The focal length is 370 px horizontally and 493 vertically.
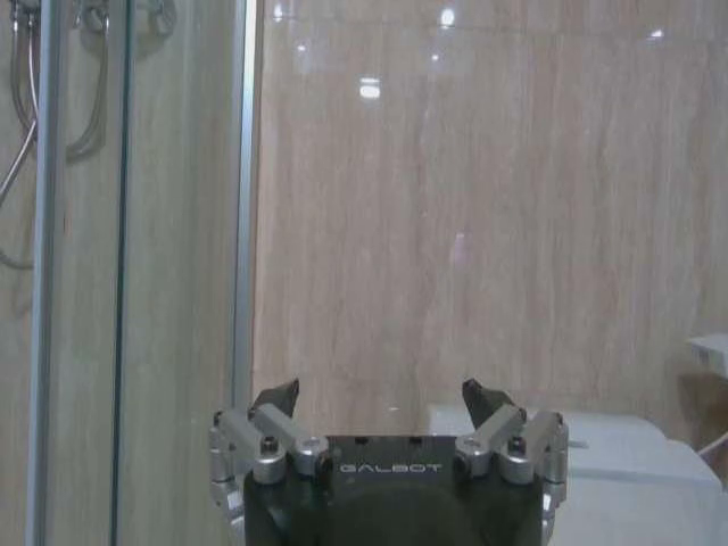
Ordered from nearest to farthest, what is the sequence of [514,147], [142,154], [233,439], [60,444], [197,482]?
[233,439] → [60,444] → [142,154] → [197,482] → [514,147]

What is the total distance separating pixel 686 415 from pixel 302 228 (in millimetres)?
862

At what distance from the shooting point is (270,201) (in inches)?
32.07

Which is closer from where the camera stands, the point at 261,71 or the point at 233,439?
the point at 233,439

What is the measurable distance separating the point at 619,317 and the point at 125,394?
0.887 meters

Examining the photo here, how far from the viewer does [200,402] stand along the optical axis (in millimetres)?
681

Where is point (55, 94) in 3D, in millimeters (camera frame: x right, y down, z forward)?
(-302, -134, 355)

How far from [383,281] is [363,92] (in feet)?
1.034

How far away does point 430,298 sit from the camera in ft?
2.555

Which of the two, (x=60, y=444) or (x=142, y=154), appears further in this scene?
(x=142, y=154)

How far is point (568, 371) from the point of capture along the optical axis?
0.766 m

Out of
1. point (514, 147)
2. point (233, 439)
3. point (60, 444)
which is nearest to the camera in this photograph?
point (233, 439)

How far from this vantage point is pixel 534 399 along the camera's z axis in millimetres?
771

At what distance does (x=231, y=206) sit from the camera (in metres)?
0.747

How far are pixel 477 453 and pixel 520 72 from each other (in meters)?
0.802

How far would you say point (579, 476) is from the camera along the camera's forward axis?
19.30 inches

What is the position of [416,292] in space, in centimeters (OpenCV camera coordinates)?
(10.8, 2.3, 78.1)

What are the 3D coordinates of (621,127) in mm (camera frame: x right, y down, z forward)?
(541, -239, 767)

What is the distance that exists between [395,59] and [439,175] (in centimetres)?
21.9

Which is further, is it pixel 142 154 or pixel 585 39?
pixel 585 39

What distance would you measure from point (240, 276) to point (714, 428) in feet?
3.332

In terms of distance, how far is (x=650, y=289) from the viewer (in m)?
0.759

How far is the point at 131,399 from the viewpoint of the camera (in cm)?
46.8
